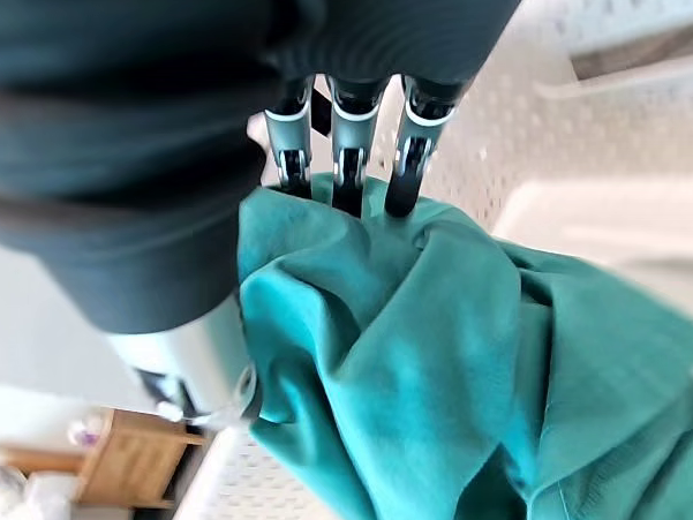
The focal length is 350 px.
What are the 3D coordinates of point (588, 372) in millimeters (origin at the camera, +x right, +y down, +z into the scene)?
(77, 36, 113)

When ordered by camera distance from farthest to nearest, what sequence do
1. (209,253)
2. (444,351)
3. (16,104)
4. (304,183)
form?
(304,183) → (444,351) → (209,253) → (16,104)

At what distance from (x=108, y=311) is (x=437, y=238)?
94 mm

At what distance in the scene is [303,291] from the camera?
99mm

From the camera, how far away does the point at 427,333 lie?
3.87 inches

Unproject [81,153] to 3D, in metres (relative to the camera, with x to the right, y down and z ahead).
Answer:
(-0.033, -0.013, 0.043)

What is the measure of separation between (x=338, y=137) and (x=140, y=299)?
0.089 meters

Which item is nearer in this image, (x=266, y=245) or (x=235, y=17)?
(x=235, y=17)

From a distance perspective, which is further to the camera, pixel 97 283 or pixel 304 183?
pixel 304 183

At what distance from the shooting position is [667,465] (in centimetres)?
9.9

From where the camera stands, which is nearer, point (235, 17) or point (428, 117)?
point (235, 17)

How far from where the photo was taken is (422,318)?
9.9 cm

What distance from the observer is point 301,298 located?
100 millimetres

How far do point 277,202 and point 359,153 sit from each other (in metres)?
0.036

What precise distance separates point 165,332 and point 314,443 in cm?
6.0

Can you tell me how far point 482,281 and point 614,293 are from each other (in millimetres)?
64

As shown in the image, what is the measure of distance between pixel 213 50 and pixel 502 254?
0.111 meters

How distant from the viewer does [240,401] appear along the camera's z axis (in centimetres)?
9.0

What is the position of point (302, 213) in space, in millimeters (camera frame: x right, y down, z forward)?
(-15, -16, 121)

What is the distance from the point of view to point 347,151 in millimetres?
130

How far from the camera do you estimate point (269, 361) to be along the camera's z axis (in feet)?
0.342

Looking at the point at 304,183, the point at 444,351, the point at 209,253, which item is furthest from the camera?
the point at 304,183

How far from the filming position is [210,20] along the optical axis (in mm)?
41
